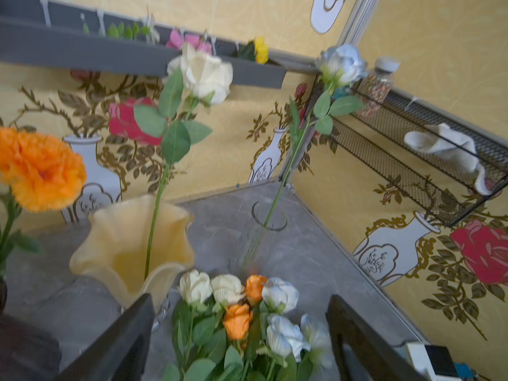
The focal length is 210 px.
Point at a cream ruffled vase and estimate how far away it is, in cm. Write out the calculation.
Position in the image: (109, 257)
Opposite edges: (91, 215), (177, 274)
Size in the image = sqrt((177 - 91)^2 + (274 - 215)^2) = 104 px
True size: about 13.4 cm
Distance from the camera = focal length * true size / size in the image = 210 * 13.4 / 104 = 27.1 cm
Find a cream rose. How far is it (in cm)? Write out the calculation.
Position in the image: (206, 73)
Opposite edges: (172, 60), (229, 87)
Size in the image = sqrt((229 - 172)^2 + (87 - 60)^2) = 63 px
True size: about 7.7 cm
Distance from the camera = focal length * true size / size in the image = 210 * 7.7 / 63 = 25.7 cm
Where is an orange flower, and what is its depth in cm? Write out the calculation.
Position in the image: (238, 319)
Opposite edges: (223, 322), (250, 321)
Size in the image = sqrt((250 - 223)^2 + (322 - 321)^2) = 27 px
True size: about 5.2 cm
Distance from the camera = focal length * true size / size in the image = 210 * 5.2 / 27 = 40.4 cm
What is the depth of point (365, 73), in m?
0.384
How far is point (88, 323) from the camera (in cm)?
37.8
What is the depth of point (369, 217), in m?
0.654
